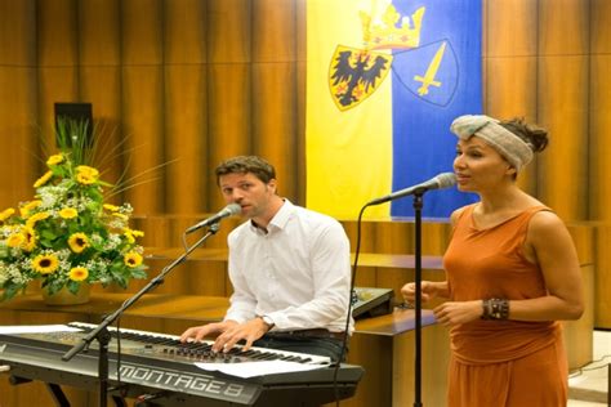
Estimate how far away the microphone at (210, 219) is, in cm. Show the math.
Opposite edges: (186, 230), (240, 206)
Physical size across the line of sight ≈ 14.8 cm
Apparent size = √((240 − 186)² + (230 − 206)²) = 59 px
Focal length ≈ 960 px
Depth = focal length × physical size / apparent size = 960 × 14.8 / 59 = 240.8 cm
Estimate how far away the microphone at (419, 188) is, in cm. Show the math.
Opposite edges: (366, 203), (456, 181)
Physical size across the line of sight ≈ 20.7 cm
Apparent size = √((456 − 366)² + (203 − 181)²) = 93 px
Depth = focal length × physical size / apparent size = 960 × 20.7 / 93 = 213.7 cm
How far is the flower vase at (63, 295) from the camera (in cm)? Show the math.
Opposite edges: (43, 300), (90, 291)
Physical size across the line of sight ≈ 19.4 cm
Apparent size = √((90 − 43)² + (300 − 291)²) = 48 px
Depth = focal length × physical size / apparent size = 960 × 19.4 / 48 = 388.0 cm
